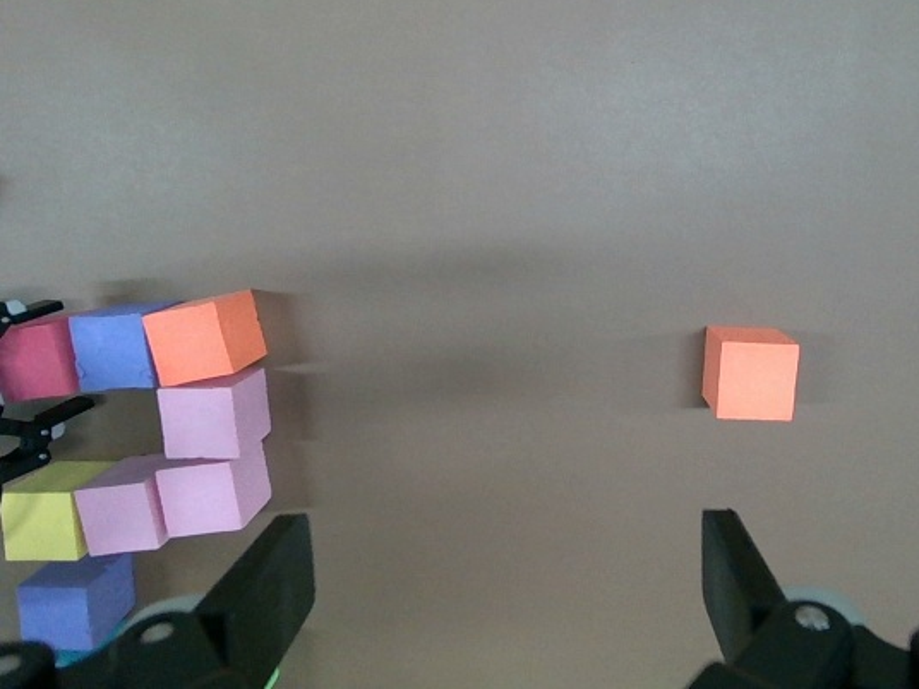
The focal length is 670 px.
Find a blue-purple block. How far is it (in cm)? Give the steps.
Pixel: (108, 336)
Edge pixels: (122, 306), (127, 388)
Size in the image = sqrt((127 - 122)**2 + (388 - 306)**2) = 82 px
Physical size ~ 6.6 cm
Depth = focal length * physical size / size in the image = 670 * 6.6 / 82 = 53.9 cm
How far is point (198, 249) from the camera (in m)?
0.567
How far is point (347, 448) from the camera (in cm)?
59.1
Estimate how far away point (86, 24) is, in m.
0.542
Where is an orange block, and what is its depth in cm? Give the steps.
Pixel: (208, 338)
Edge pixels: (196, 302), (214, 375)
Size in the image = sqrt((214 - 196)**2 + (375 - 302)**2) = 75 px
Physical size ~ 5.9 cm
Depth = focal length * physical size / size in the image = 670 * 5.9 / 75 = 52.7 cm
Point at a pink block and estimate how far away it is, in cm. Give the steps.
Pixel: (208, 496)
Edge pixels: (209, 462), (223, 530)
Size in the image = sqrt((223 - 209)**2 + (530 - 462)**2) = 69 px
Physical size ~ 5.9 cm
Depth = focal length * physical size / size in the image = 670 * 5.9 / 69 = 57.3 cm
